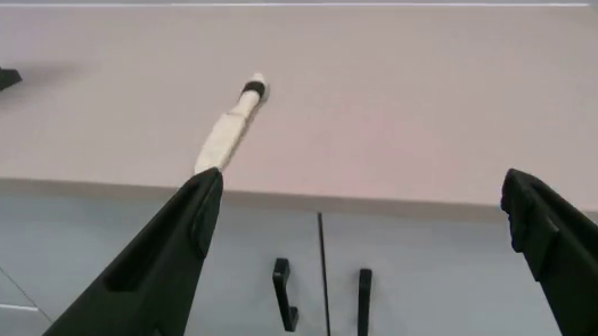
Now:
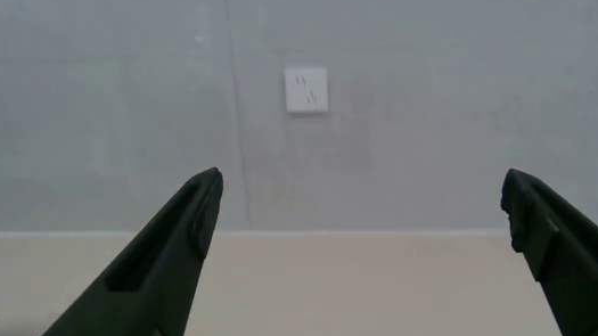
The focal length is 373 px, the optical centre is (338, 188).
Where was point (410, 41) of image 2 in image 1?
out of view
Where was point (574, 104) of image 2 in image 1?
out of view
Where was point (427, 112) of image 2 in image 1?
out of view
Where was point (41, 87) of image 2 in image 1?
out of view
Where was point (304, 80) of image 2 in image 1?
out of view
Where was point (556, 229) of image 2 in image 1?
on the gripper
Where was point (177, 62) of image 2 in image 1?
out of view
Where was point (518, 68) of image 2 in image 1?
out of view
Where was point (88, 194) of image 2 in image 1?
out of view
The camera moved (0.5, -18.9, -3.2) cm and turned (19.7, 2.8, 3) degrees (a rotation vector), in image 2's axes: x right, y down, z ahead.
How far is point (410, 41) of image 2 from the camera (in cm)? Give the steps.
Match in image 1: out of view, so can't triangulate
Depth: about 67.9 cm
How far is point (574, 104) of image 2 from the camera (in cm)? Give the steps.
Match in image 1: out of view, so can't triangulate
Depth: about 69.5 cm
